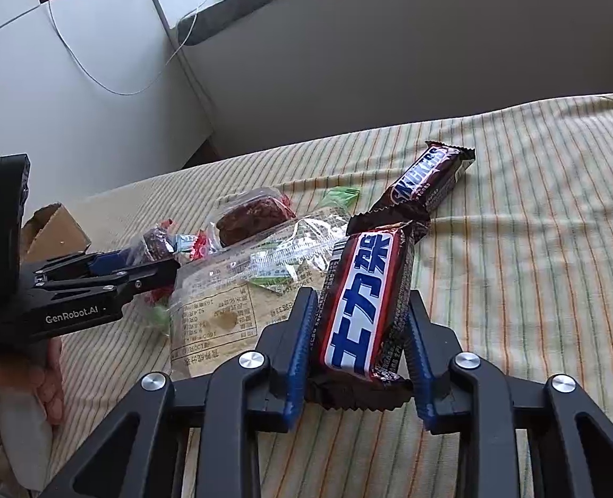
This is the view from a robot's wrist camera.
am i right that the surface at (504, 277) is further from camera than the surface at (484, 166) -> no
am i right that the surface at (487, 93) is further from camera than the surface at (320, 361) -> yes
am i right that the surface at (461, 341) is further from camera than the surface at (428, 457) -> yes
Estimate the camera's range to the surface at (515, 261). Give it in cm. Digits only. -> 14.5
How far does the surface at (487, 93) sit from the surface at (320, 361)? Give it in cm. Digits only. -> 67.9
